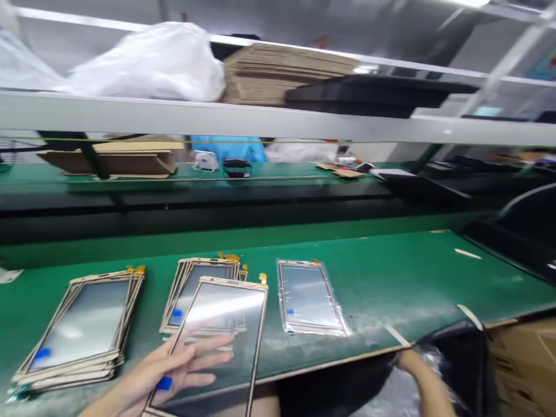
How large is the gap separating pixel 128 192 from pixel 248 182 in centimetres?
71.1

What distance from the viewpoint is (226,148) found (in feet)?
4.060

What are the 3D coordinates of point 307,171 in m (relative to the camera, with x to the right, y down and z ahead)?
(0.201, -0.360, 1.399)

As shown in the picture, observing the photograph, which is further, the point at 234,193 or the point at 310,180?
the point at 310,180

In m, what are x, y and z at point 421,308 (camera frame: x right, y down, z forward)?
(0.331, 0.315, 0.504)

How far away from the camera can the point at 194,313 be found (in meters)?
0.317

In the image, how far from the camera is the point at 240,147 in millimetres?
1281

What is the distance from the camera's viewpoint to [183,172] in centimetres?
106.3

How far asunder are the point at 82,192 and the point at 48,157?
0.263 metres

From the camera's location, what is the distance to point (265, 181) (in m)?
1.222

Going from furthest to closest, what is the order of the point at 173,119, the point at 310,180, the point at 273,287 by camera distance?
the point at 310,180, the point at 273,287, the point at 173,119

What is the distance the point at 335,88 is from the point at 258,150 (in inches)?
48.85

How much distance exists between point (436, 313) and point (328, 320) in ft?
0.902

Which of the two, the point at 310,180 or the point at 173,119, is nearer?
the point at 173,119

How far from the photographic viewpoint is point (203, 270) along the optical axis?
17.19 inches

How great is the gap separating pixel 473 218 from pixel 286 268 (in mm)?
886

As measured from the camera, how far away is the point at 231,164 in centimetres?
116.3

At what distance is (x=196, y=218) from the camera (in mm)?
1129

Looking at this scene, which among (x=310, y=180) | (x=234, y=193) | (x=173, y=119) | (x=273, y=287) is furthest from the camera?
(x=310, y=180)

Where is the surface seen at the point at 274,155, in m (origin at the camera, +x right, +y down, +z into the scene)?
(-0.051, -0.786, 2.078)

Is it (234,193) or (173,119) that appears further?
(234,193)

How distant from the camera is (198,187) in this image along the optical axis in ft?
3.470

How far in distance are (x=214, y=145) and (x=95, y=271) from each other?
1130mm
